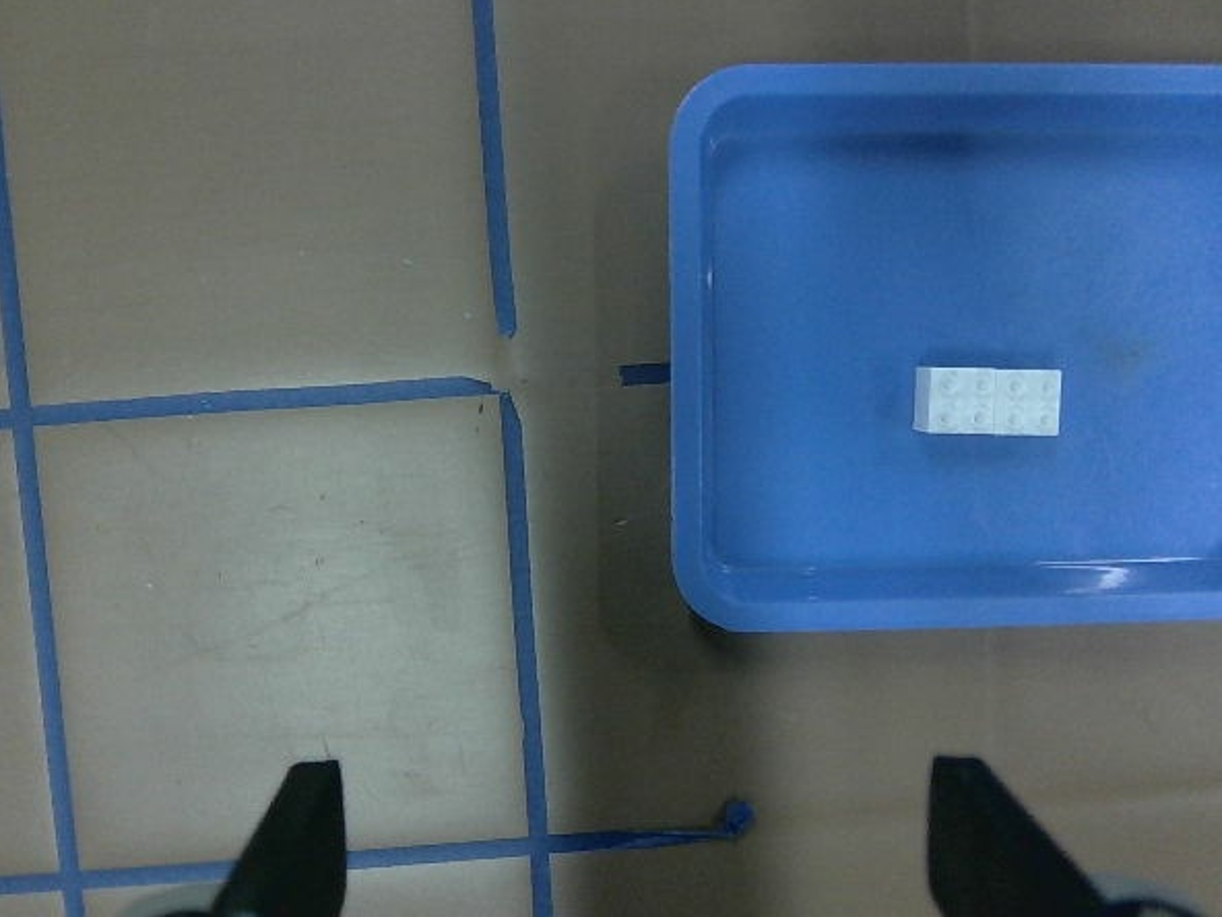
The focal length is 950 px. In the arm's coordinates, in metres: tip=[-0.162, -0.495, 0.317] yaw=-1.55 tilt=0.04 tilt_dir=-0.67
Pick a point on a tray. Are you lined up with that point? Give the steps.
Tray: at (884, 219)
Where the gripper would land: (574, 491)
Error right in the picture ≈ 0.157 m
Error up in the picture ≈ 0.135 m
Picture right, in the arm's axes = (cos(yaw), sin(yaw)) = (cos(-1.55), sin(-1.55)) = (0.021, -1.000)
Picture up, in the arm's axes = (-sin(yaw), cos(yaw)) = (1.000, 0.021)
Move = error right · picture right + error up · picture up = 0.157 · (0.021, -1.000) + 0.135 · (1.000, 0.021) = (0.138, -0.154) m
New position = tip + move = (-0.162, -0.495) + (0.138, -0.154) = (-0.024, -0.649) m
Length of the move = √(0.138² + (-0.154)²) = 0.207 m
Lined up (within 0.02 m)? 0.207 ≥ 0.02, so no
